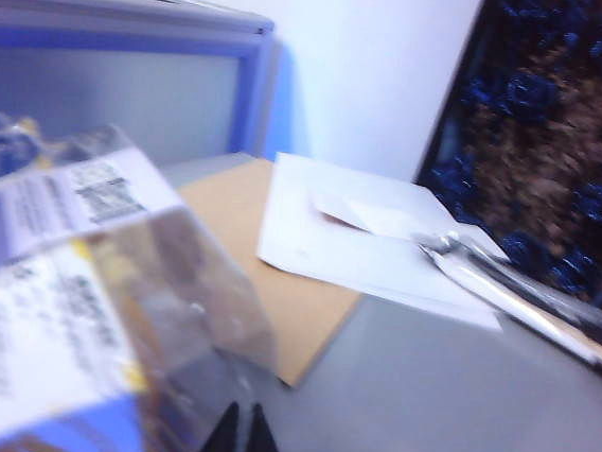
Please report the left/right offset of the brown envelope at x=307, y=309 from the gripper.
16 mm right

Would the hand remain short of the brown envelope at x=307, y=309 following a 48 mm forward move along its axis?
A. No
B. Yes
B

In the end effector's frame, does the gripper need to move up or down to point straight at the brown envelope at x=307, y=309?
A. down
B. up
A

